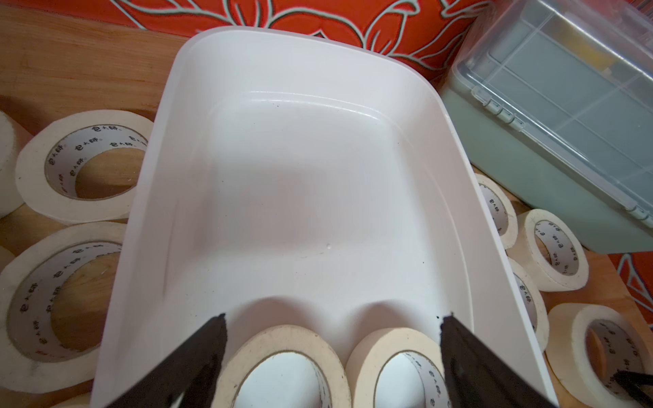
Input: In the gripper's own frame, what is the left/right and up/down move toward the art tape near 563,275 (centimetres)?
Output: It's 33.6 cm right and 15.5 cm down in the gripper's frame.
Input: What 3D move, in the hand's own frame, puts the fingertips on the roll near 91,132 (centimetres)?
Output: Measured from the fingertips in the gripper frame, the roll near 91,132 lies 24.2 cm left, 3.9 cm up and 17.3 cm forward.
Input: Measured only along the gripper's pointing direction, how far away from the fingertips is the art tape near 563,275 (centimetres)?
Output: 18.3 cm forward.
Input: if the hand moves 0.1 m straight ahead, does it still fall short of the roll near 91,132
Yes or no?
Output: Yes.
